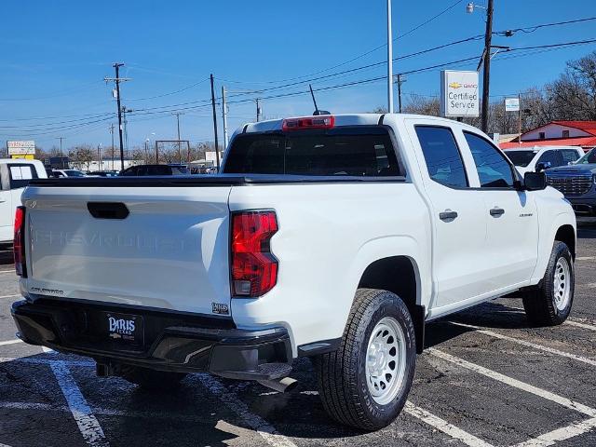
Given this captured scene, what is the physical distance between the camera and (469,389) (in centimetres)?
478

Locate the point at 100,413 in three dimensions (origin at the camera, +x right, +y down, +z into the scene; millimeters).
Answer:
(-1357, 1299, 4473)

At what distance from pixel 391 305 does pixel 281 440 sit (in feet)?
3.44

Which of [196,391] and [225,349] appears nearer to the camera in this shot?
[225,349]

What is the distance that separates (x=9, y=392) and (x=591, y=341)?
5047mm

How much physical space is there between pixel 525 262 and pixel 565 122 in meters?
64.8

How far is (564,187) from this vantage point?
53.5 ft

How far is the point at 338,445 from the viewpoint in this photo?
3.83 m

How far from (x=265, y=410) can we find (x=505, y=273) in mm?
2361

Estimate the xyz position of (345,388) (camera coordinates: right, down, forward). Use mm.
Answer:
(265, 930, 3672)

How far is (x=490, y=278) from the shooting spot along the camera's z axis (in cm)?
527

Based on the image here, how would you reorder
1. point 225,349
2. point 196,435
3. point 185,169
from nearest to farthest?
point 225,349
point 196,435
point 185,169

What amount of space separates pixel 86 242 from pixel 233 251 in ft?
3.25

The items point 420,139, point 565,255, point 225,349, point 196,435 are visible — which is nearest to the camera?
point 225,349

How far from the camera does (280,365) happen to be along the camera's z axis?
330 centimetres

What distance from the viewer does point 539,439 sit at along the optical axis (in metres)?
3.89

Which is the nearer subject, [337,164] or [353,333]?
[353,333]

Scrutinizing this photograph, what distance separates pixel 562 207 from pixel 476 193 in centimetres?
187

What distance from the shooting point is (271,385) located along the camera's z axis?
137 inches

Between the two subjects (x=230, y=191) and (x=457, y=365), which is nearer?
(x=230, y=191)

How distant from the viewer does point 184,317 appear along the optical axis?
3365mm

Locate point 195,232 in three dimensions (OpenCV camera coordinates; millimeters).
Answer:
(-516, 44, 3273)

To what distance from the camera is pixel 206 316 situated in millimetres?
3297
